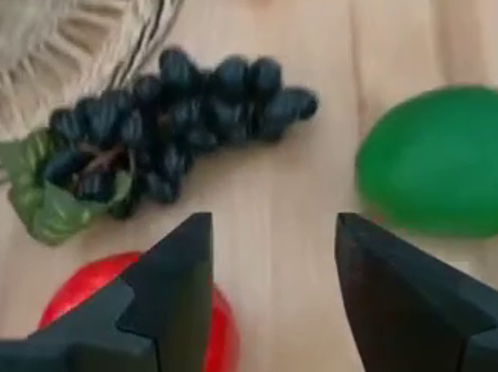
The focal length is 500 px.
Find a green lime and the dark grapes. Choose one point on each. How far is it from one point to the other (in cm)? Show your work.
Green lime: at (461, 161), depth: about 19.0 cm
Dark grapes: at (170, 132), depth: about 24.2 cm
Offset in the image plane: about 11.9 cm
Depth offset = 24.2 - 19.0 = 5.2 cm
Straight-line distance = sqrt(offset in the image plane^2 + depth offset^2) = sqrt(11.9^2 + 5.2^2) = 13.0 cm
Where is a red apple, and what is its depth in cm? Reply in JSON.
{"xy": [219, 357], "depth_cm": 17.6}
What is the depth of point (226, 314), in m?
0.19
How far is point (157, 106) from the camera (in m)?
0.24
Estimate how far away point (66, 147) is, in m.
0.24
